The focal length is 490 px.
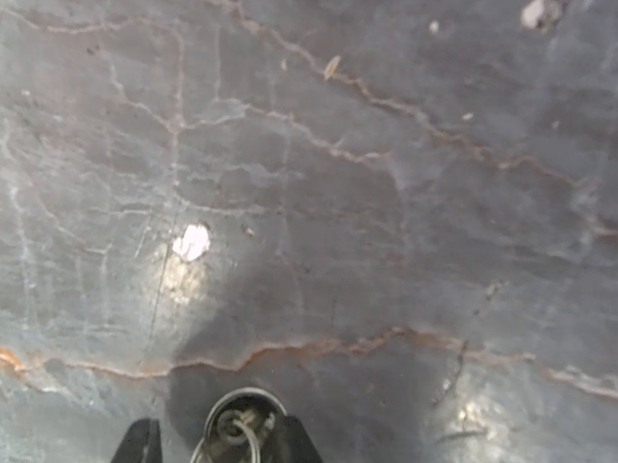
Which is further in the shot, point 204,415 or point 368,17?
point 204,415

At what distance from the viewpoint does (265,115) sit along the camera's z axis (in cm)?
9.1

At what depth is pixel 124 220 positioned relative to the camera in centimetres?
9.7

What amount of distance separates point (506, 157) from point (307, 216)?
3.6cm

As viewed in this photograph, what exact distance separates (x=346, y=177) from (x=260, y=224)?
0.019m

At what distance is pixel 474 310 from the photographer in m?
0.100

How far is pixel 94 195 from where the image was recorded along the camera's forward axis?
3.78 inches

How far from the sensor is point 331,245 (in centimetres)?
9.7

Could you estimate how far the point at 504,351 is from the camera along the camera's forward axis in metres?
0.102

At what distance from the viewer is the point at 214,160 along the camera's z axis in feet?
0.307

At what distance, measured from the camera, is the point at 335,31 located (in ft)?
0.286

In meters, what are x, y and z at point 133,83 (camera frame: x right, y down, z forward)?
(-0.035, -0.027, 0.090)

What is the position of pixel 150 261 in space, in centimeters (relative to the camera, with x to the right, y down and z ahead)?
(-3.4, 0.6, 9.9)

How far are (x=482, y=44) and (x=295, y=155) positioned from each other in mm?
36

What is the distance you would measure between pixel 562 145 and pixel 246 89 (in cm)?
5.5

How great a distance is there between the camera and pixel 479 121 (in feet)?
0.299

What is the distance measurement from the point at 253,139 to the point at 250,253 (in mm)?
21

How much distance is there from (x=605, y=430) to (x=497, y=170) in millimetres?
49

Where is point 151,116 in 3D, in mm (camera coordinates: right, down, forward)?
(-31, -22, 92)
